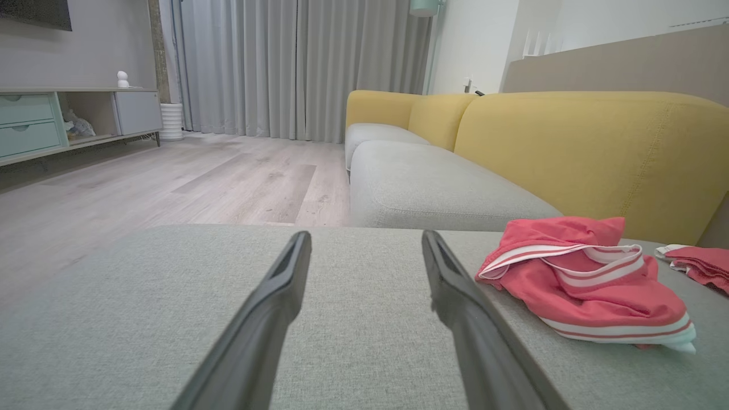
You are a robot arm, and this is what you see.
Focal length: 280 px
Now find how far the garment at pixel (580, 279) is from the surface at (525, 18). Measure in feet. A rough figure will do. Just the number.
7
How far off is the surface at (482, 34) from whoever took this picture? Measure in feet. A rough figure will do. Just the number.
7
How far back from the lens is the surface at (525, 18)? Measure in feet. A rough figure will do. Just the number.
5
how far is it the surface at (239, 77) to the surface at (482, 34)
Measure in feet. A rough figure will do. Just the number.
9
